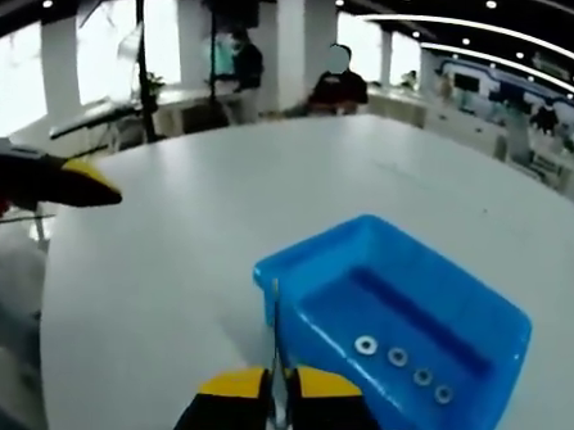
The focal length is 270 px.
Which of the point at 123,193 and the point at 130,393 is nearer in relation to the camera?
the point at 130,393

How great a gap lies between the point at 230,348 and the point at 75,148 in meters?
4.31

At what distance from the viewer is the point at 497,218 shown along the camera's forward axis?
0.35 metres

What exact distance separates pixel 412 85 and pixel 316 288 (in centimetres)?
611.5

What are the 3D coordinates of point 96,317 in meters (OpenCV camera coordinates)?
(-0.162, 0.085, 0.178)

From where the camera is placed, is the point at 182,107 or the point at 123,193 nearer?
the point at 123,193

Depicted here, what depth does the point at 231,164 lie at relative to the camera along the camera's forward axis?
48.8cm

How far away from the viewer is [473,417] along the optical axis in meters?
0.11

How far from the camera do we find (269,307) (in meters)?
0.18

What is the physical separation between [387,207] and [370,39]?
5.78 metres

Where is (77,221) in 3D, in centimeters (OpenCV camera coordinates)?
(-30.5, 0.3, 31.2)

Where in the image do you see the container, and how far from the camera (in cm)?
[448, 279], 17.1 cm

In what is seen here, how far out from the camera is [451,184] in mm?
465

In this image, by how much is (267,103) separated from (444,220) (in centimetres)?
450.7

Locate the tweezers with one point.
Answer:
(275, 336)

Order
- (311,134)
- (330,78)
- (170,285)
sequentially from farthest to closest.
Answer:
1. (330,78)
2. (311,134)
3. (170,285)

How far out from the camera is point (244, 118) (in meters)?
2.15

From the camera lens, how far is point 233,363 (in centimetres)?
16.0

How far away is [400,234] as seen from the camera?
20.3 centimetres
